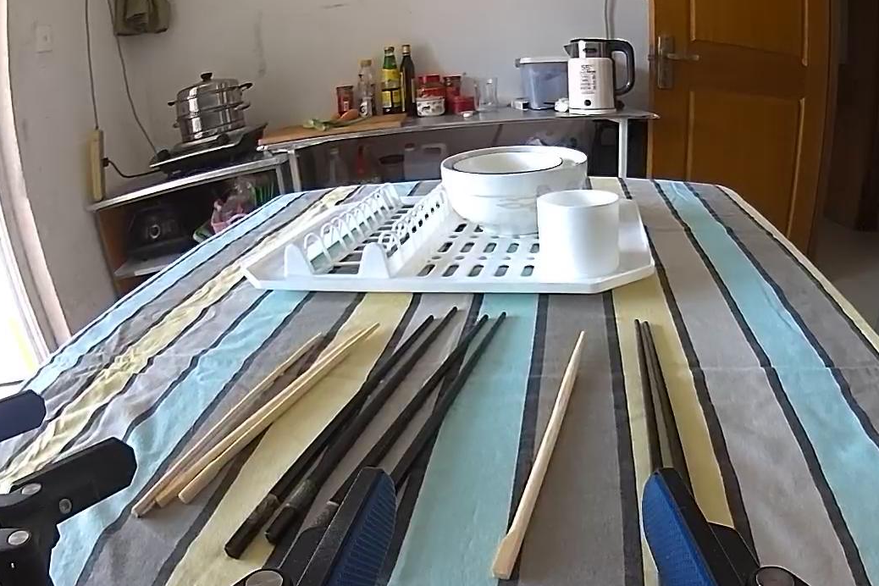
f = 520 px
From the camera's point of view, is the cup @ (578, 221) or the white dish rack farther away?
the white dish rack

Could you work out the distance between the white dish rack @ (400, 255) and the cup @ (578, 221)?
around 170 mm

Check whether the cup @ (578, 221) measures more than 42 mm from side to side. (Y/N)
Y

